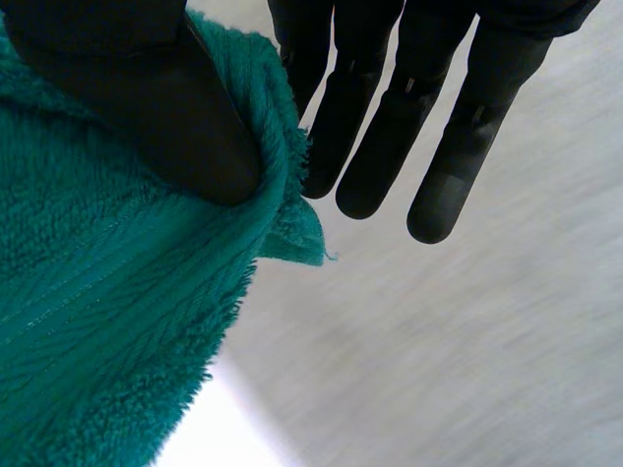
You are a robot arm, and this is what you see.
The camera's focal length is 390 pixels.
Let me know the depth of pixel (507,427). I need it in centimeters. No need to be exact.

50

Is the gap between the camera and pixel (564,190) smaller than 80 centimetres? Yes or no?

Yes

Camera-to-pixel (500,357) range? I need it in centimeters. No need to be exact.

50

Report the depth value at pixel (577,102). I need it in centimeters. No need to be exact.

47

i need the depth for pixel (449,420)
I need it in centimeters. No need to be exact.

51

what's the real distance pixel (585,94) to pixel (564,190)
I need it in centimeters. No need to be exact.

12

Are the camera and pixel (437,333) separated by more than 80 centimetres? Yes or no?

No

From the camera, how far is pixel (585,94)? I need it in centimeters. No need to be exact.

47

